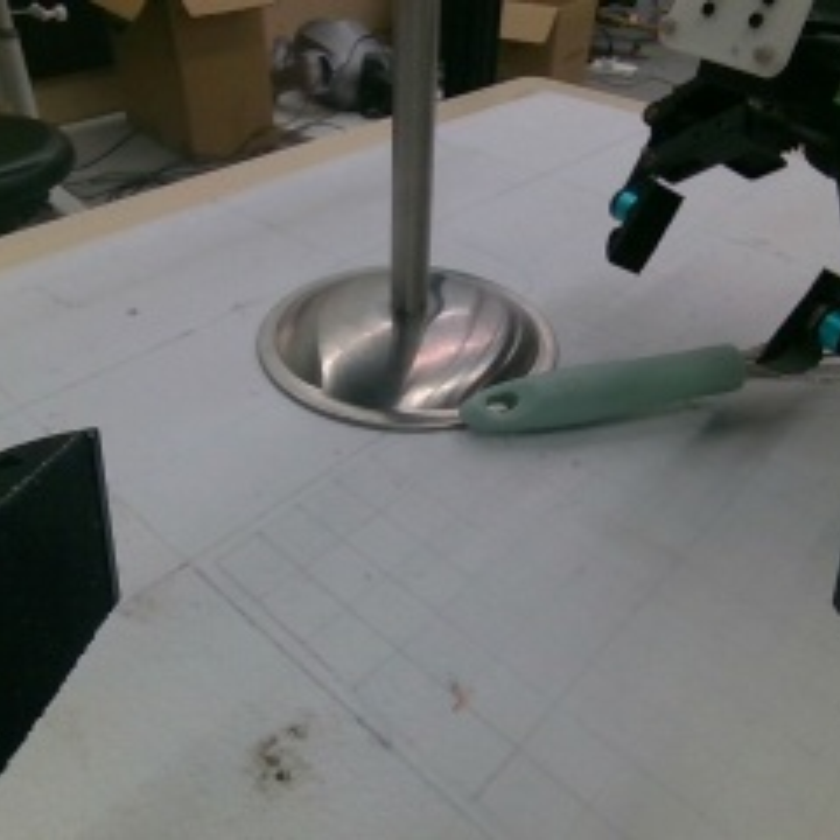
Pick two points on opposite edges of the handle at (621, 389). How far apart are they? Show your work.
Real span: about 12.8 cm
Endpoints: (463, 413), (743, 371)
Span in the image = sqrt((743 - 463)^2 + (413 - 371)^2) = 283 px
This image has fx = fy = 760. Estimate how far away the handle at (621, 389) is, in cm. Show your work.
Distance = focal length * real span / span in the image = 760 * 12.8 / 283 = 34.4 cm
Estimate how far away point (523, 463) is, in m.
0.320
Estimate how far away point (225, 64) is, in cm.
220.4
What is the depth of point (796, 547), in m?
0.288
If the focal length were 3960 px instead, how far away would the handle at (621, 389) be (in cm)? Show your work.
Distance = focal length * real span / span in the image = 3960 * 12.8 / 283 = 179.1 cm
